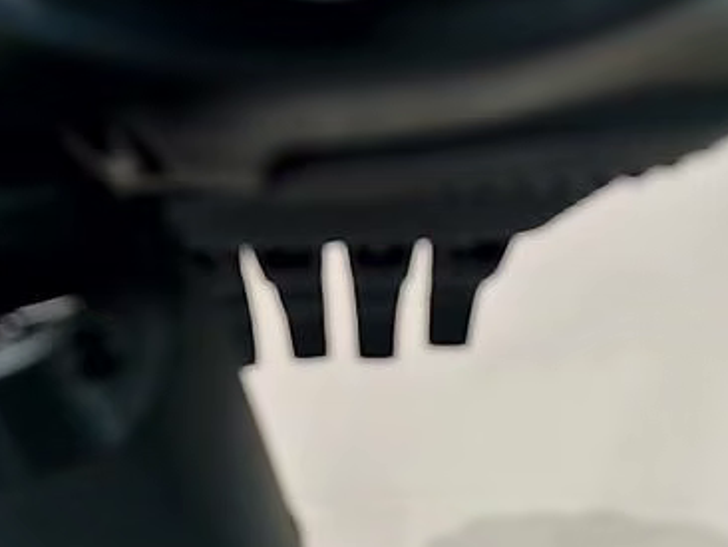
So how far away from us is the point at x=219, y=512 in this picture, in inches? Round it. 3
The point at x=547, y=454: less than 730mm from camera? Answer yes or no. yes
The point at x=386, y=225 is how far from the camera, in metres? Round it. 0.07
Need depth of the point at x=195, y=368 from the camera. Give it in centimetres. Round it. 7
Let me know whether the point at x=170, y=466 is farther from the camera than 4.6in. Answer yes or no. no
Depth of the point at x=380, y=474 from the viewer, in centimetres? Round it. 35
